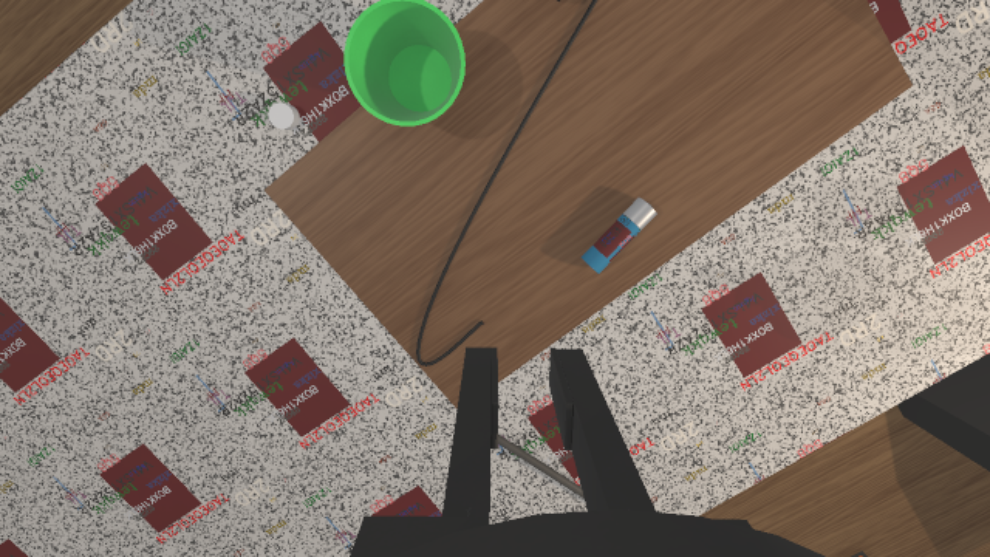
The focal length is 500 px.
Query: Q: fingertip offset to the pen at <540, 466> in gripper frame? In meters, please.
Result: right: 0.036 / down: 0.232 / forward: 0.282
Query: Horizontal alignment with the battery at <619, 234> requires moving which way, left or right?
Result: right
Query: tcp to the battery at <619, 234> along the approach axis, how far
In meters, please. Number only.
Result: 0.269
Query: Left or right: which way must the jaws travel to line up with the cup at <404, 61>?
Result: left
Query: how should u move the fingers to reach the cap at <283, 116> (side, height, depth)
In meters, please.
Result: left: 0.178 / up: 0.092 / forward: 0.278
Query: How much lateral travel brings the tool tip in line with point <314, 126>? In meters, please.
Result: left: 0.158
